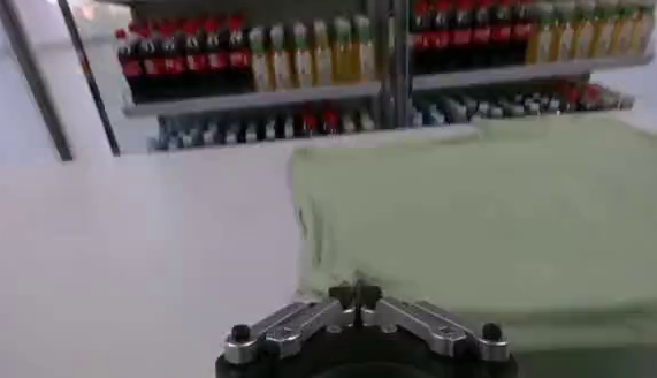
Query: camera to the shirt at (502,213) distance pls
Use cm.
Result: about 40.9 cm
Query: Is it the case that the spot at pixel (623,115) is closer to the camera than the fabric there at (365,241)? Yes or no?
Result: no
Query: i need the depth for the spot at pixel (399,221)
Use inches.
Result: about 16.2 in
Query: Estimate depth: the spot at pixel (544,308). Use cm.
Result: about 28.3 cm
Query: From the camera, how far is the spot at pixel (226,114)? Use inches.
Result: about 61.4 in
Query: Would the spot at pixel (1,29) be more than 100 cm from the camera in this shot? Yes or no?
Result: yes
